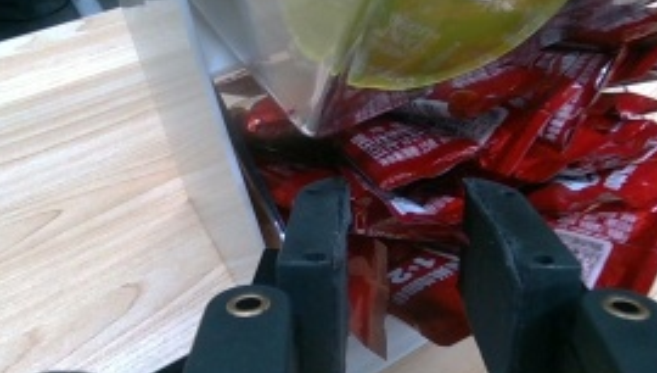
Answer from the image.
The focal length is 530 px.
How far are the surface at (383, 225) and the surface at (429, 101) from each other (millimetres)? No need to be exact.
Roughly 23 millimetres
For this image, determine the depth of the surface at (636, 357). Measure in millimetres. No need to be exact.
Roughly 58 millimetres
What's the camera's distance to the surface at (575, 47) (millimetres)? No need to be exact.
Roughly 118 millimetres
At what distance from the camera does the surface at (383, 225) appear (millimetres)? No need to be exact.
Roughly 92 millimetres
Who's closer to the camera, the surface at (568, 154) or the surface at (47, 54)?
The surface at (568, 154)
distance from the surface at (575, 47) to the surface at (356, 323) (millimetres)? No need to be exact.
Roughly 79 millimetres
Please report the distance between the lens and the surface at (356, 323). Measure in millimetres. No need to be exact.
Roughly 101 millimetres
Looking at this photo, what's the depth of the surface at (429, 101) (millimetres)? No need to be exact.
Roughly 91 millimetres
